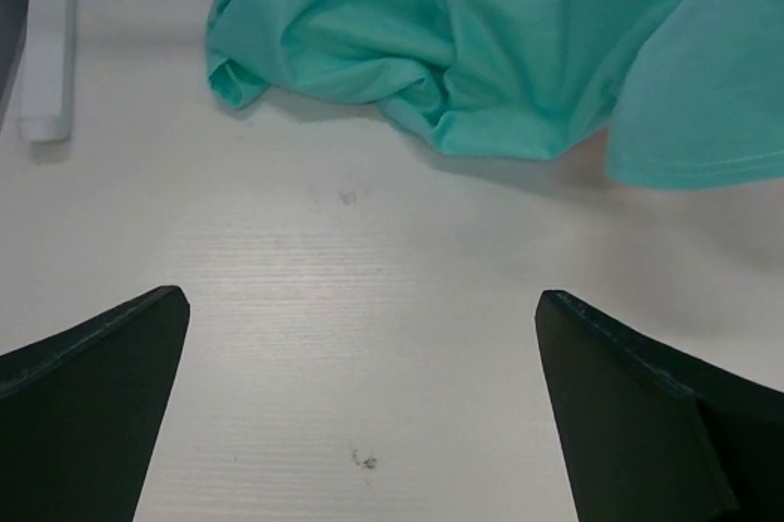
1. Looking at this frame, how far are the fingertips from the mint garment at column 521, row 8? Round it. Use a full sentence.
The distance separating the mint garment at column 521, row 8 from the fingertips is 0.33 m.
